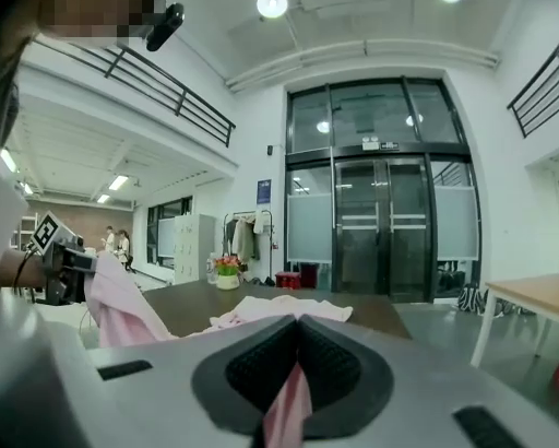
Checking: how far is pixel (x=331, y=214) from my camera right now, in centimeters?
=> 274.9 cm
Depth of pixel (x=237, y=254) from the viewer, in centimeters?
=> 261.4 cm
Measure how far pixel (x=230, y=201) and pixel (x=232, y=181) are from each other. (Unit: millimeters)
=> 430 mm
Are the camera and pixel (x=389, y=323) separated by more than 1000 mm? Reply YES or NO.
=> NO
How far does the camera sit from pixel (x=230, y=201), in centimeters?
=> 343.6 cm
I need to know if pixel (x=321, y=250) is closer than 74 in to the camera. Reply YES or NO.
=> NO
